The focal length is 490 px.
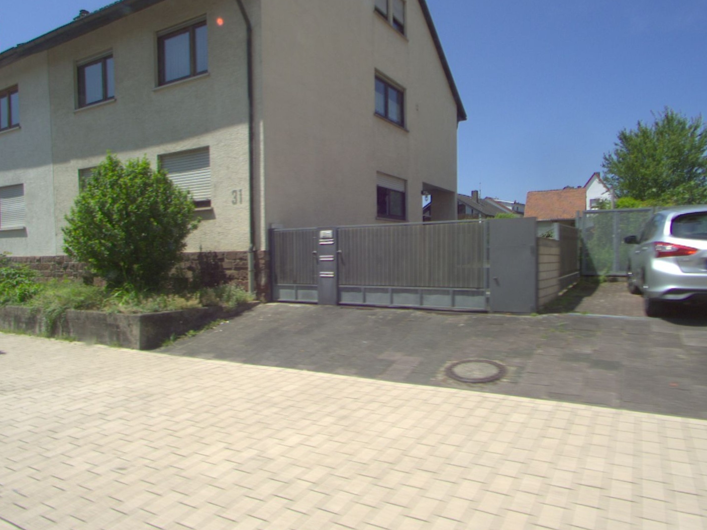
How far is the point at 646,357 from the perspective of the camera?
5.65 metres

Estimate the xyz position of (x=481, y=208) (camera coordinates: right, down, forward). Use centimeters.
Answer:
(1715, -732, 6732)

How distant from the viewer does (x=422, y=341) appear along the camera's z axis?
690 cm

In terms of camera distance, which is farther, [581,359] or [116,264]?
[116,264]

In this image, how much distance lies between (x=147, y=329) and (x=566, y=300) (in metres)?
7.22

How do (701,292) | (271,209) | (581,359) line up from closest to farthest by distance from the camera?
(581,359) → (701,292) → (271,209)

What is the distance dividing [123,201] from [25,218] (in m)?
8.64

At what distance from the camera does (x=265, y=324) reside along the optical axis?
8509 mm

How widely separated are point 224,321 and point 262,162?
10.7 feet

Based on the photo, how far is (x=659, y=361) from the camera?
556cm

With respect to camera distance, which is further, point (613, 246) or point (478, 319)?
point (613, 246)

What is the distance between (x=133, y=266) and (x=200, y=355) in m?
3.03

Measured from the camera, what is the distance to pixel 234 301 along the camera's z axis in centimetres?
938

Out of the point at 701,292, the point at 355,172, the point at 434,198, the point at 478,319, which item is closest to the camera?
the point at 701,292

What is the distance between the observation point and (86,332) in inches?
336

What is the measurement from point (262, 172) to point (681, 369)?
305 inches

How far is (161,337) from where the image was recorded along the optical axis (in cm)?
807

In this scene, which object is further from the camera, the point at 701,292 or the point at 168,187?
the point at 168,187

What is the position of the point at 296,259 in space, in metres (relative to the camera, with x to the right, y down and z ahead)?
(-1.15, -0.11, 9.82)

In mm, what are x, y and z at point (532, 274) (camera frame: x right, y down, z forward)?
(2699, 140, 7556)

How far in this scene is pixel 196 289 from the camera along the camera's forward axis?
10165 millimetres

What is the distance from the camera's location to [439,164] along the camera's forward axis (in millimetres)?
18818

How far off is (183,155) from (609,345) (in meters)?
9.50
